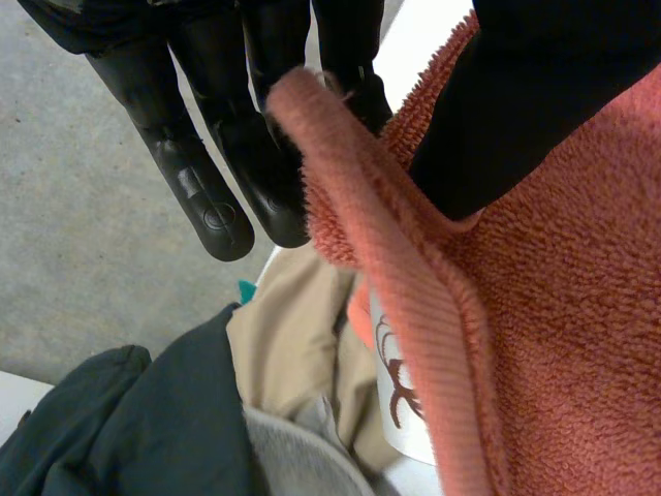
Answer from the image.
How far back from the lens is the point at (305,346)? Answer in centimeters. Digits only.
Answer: 27.6
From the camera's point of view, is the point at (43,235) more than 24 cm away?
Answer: yes
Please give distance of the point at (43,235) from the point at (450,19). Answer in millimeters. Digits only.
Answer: 575
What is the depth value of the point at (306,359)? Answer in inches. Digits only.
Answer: 10.7
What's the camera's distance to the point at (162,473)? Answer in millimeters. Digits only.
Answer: 267
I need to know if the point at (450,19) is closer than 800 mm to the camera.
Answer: yes
